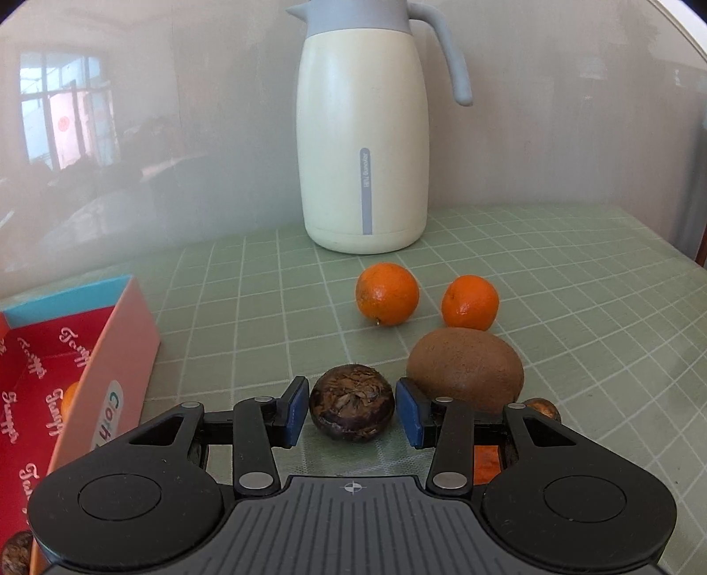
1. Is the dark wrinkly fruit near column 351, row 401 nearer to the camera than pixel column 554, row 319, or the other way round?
The dark wrinkly fruit near column 351, row 401
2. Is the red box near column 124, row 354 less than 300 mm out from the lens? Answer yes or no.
Yes
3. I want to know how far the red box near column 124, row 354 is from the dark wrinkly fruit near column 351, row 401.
134 mm
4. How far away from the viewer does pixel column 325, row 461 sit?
146 mm
